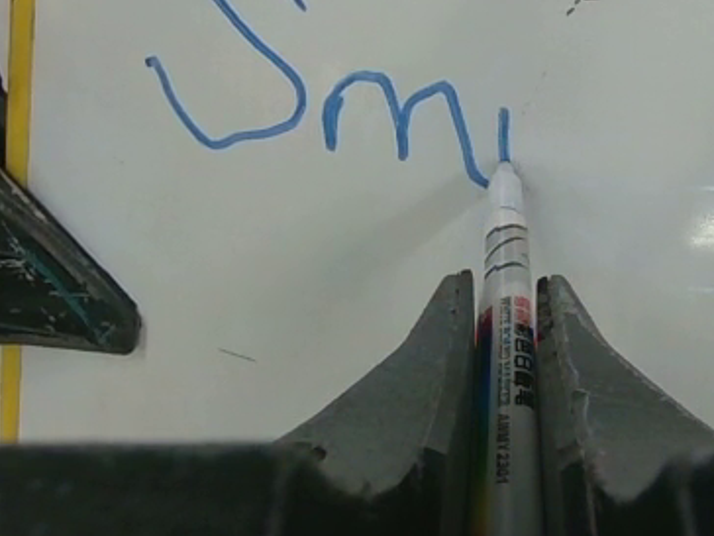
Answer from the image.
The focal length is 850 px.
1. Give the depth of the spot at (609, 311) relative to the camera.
About 22 cm.
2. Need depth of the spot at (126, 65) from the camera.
Roughly 22 cm.
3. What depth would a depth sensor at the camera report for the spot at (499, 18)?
Close to 19 cm.
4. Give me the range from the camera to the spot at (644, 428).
It's roughly 8 cm from the lens.
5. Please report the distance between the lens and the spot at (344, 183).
About 22 cm from the camera.
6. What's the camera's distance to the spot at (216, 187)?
Approximately 23 cm.
